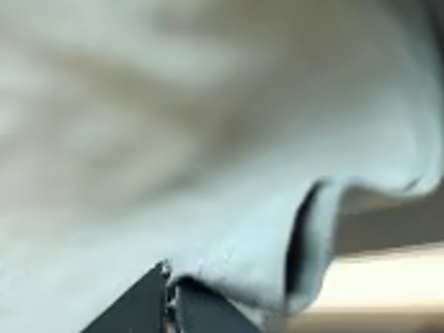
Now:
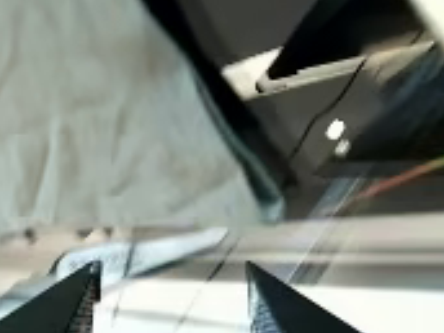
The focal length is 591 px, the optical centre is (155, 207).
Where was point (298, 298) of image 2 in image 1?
on the gripper
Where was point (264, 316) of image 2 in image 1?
on the gripper
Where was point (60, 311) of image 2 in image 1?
on the gripper
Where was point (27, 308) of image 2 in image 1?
on the gripper
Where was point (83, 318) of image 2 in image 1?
on the gripper
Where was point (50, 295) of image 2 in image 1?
on the gripper
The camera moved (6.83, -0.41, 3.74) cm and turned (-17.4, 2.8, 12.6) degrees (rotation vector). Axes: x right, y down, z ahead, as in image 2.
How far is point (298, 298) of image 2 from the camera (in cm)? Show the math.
Match in image 1: it moves with the camera, so can't triangulate
Estimated depth ≈ 13.9 cm
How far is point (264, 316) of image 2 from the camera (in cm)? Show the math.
Match in image 1: it moves with the camera, so can't triangulate
Estimated depth ≈ 14.3 cm
